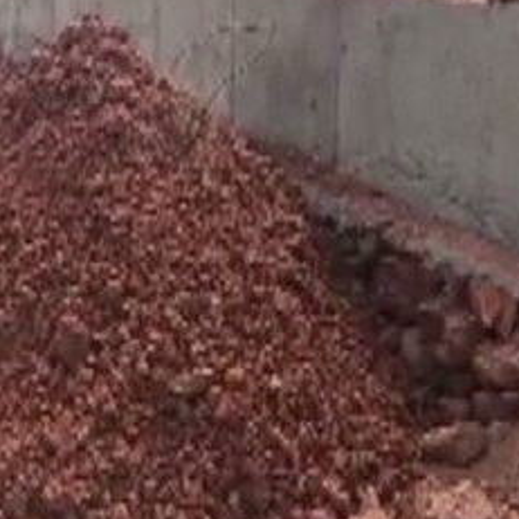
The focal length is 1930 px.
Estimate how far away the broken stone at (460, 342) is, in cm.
603.1
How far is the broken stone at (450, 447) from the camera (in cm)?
574.6
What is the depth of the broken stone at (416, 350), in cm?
629.3
